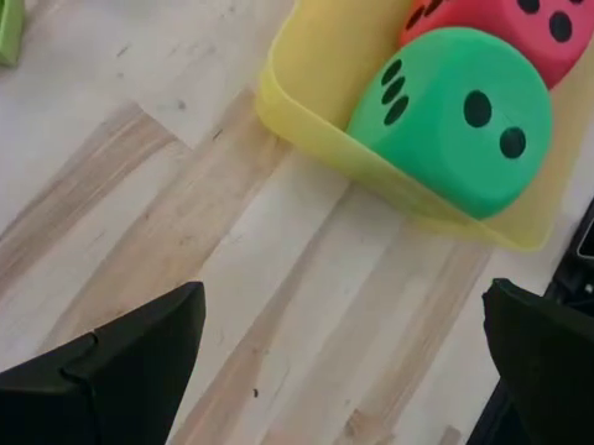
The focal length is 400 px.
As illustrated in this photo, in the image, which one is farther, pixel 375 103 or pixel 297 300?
pixel 297 300

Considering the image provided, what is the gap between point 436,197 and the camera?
0.20m

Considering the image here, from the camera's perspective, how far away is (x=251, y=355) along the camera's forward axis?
0.777 feet

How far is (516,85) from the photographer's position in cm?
19.1

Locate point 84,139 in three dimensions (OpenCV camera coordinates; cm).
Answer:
(-11.0, -4.3, 20.9)

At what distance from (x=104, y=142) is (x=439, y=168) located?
171 mm

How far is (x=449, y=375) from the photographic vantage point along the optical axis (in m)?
0.28

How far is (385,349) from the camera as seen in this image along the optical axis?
26.6cm

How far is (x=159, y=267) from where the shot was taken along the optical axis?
0.22 m

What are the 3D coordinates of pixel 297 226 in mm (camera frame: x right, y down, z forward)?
(1, 3, 247)

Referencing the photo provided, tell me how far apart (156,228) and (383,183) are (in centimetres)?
12.8

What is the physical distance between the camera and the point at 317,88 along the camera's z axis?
250 mm

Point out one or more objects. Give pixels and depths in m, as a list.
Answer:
- tray (314,74): 0.250 m

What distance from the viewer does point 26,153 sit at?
0.657 feet

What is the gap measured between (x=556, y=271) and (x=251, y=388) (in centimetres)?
26.0

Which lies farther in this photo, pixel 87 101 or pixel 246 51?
pixel 246 51

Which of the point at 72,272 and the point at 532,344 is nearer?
the point at 532,344

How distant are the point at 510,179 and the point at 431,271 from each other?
0.10 m
